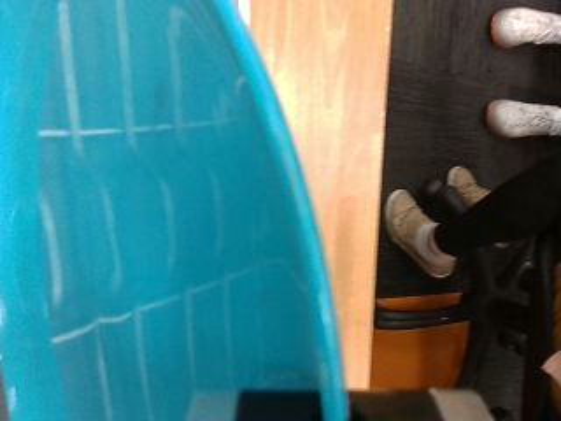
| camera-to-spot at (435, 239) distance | 1.2 metres |
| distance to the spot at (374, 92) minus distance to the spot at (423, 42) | -1.0 metres |
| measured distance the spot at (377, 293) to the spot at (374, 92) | 1.0 metres |
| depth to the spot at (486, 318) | 1.4 metres |
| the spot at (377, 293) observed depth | 1.4 metres |
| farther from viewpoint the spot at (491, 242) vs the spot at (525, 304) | The spot at (525, 304) |
